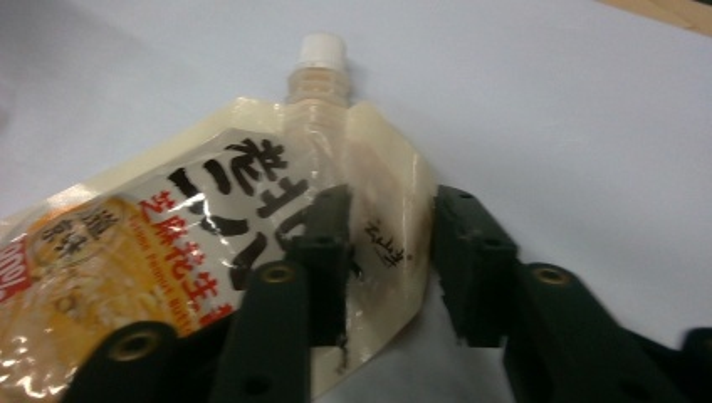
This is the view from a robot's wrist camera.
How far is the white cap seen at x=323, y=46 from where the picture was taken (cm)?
12.6cm.
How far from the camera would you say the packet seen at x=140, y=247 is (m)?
0.097m.
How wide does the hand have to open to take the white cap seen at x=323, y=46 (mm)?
15mm.
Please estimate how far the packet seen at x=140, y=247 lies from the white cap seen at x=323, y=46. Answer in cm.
8.6cm.
